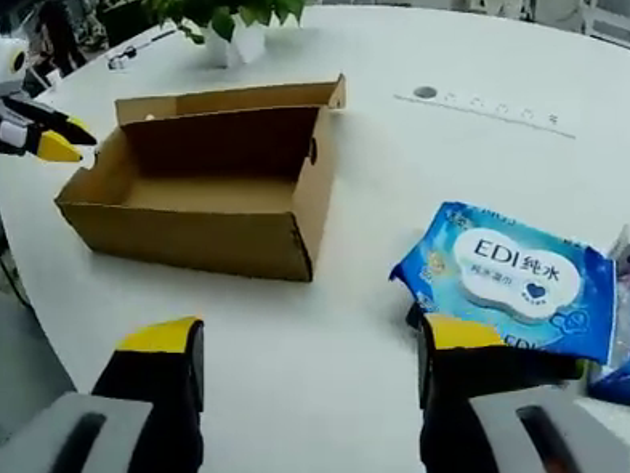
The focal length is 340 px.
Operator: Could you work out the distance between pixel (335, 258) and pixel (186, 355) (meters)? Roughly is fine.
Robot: 0.23
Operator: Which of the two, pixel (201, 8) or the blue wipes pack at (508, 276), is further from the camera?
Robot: pixel (201, 8)
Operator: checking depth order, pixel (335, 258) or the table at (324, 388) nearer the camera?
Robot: table at (324, 388)
